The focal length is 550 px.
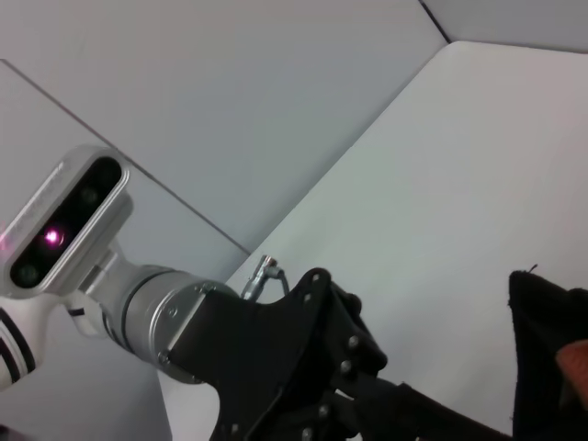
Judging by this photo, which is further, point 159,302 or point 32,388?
point 32,388

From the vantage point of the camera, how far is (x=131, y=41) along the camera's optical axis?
57.7cm

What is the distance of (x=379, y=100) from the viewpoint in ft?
2.380

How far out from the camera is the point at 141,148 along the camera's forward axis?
0.616 meters

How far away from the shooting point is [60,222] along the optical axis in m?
0.202

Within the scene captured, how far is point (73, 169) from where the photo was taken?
203 mm

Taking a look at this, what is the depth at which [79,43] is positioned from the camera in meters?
0.558

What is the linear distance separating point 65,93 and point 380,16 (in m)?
0.376

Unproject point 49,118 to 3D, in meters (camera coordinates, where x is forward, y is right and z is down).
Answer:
(0.568, -0.254, -0.104)

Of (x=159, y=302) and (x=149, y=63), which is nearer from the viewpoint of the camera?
(x=159, y=302)

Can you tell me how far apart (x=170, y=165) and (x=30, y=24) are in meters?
0.195

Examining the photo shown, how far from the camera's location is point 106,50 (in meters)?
0.570

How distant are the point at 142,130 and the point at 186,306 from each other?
43.0cm

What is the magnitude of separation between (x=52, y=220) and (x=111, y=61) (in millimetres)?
422

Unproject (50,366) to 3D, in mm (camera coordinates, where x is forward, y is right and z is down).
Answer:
(690, -306, 177)

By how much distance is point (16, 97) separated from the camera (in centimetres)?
55.0

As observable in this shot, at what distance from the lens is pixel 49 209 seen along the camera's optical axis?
0.199 metres

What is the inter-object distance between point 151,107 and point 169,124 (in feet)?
0.090

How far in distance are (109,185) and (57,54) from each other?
412 mm

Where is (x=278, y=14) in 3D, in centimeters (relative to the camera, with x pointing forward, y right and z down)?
(63.1, -2.4, -23.5)
